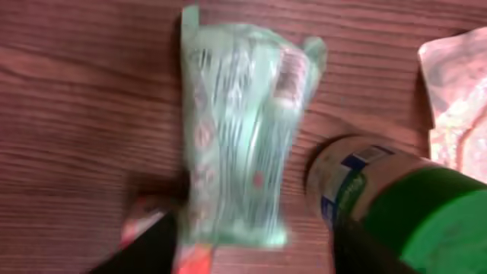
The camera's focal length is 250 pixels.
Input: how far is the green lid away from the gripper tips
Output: approx. 7.1 centimetres
